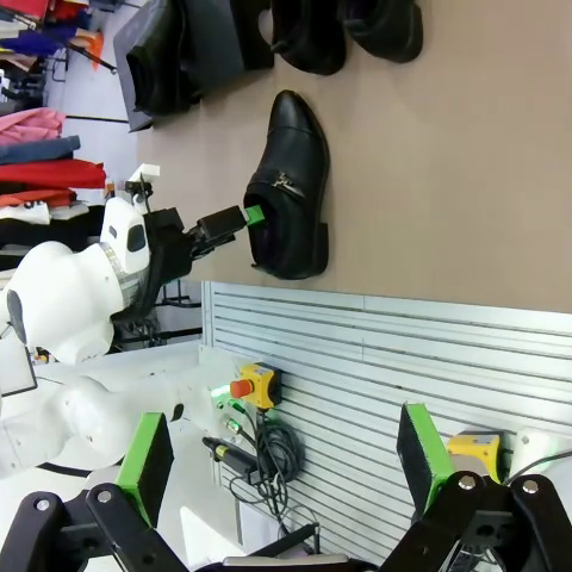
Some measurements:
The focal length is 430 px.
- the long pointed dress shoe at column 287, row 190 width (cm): 10.3
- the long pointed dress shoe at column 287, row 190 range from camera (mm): 539
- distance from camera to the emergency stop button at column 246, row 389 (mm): 878
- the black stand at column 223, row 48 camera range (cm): 61.3
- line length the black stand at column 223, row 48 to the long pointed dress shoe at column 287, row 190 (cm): 28.8
